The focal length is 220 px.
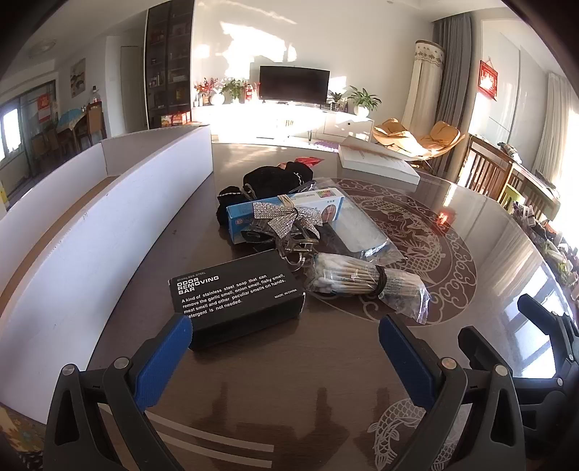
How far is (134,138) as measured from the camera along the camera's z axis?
0.36 m

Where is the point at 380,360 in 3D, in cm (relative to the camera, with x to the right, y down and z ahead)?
(8.4, 9.3, 16.2)

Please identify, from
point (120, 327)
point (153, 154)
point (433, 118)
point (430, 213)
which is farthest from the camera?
point (433, 118)

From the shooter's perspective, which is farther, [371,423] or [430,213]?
[430,213]

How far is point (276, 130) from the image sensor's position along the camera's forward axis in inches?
100.89

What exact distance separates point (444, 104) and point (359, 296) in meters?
2.91

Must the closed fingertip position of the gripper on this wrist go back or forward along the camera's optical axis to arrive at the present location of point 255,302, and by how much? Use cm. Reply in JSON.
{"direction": "forward", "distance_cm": 3.4}

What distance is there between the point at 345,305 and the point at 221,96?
3.19 meters

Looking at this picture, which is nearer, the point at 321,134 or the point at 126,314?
the point at 126,314

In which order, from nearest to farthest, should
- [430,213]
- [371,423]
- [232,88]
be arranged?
[371,423], [430,213], [232,88]

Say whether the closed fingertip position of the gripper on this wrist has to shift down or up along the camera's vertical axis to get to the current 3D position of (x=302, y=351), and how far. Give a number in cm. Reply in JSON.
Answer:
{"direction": "down", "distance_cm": 4.7}

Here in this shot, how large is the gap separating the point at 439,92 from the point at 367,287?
302.4 cm

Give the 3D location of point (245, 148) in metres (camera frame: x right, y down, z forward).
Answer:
(-0.101, -0.274, 0.542)

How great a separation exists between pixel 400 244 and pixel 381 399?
0.21 m

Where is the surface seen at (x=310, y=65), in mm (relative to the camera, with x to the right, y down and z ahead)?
(344, -2361, 2081)

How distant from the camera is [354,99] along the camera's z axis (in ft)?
7.38

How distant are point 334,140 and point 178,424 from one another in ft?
9.84

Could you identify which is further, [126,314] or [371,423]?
[126,314]

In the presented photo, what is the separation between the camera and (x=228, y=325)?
15.4cm

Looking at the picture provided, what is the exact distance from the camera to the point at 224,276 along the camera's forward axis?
18.1 cm

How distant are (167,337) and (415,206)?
444 mm

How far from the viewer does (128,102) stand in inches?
110.74

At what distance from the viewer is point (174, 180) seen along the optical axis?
273mm

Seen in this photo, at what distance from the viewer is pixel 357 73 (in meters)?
2.03

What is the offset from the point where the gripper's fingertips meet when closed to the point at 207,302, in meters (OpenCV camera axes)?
(-0.058, 0.004, 0.030)

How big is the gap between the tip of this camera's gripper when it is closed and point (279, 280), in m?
0.05

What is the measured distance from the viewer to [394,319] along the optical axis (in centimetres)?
9.5
